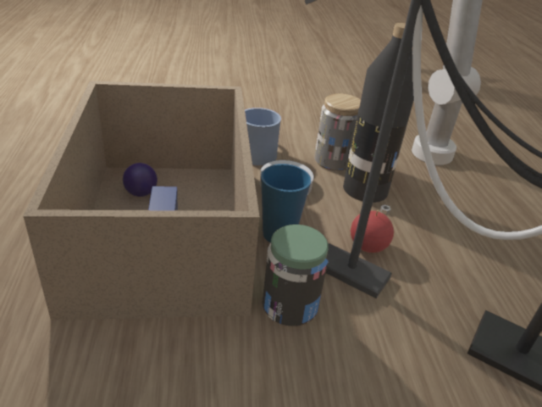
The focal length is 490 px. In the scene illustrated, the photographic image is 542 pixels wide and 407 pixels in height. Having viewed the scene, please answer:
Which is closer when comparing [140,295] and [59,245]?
[59,245]

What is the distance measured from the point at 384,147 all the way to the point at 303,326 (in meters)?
0.260

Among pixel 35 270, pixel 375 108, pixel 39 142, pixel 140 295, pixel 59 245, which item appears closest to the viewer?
pixel 59 245

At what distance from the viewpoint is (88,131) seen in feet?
2.577

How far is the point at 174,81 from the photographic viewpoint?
129.3 cm

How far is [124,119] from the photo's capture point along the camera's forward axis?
0.877 metres

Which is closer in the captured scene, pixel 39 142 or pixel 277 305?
pixel 277 305

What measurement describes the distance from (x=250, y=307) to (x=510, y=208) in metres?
0.577

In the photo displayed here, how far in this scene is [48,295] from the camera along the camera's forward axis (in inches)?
23.98

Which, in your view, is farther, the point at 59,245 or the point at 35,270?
the point at 35,270

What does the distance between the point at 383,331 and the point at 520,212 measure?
0.446 m

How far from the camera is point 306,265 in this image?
1.950 ft

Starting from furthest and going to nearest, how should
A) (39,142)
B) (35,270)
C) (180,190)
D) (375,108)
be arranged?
(39,142), (180,190), (375,108), (35,270)

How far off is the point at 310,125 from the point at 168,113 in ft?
1.285

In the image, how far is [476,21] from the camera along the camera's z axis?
3.005 feet

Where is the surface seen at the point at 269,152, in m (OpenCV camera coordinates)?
(-0.003, -0.102, 0.979)

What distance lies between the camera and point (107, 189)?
873mm

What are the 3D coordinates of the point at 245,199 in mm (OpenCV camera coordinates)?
(-33, -5, 634)

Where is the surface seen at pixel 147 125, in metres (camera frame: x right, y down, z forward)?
(-0.223, -0.140, 0.889)

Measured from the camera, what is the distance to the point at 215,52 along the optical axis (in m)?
1.498

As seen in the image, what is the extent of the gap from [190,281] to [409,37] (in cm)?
38.7

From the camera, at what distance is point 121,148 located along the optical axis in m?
0.910

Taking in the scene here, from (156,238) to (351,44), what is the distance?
1.317 meters
